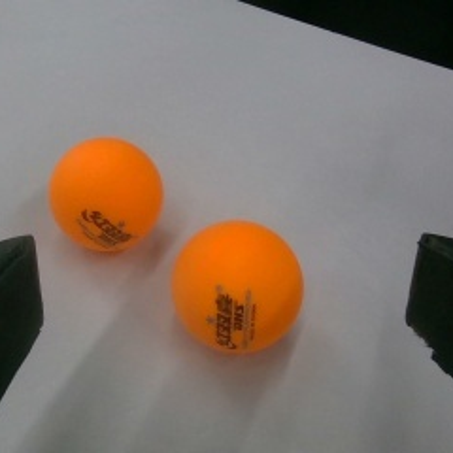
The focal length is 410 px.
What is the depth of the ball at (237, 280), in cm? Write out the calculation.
True span ≈ 3.7 cm
Opposite edges: (237, 221), (237, 352)
Span in the image = 352 − 221 = 131 px
Distance from the camera = focal length × true span / span in the image = 410 × 3.7 / 131 = 11.6 cm
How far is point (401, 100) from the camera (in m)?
0.259
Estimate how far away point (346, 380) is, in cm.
13.3
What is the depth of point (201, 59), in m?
0.265
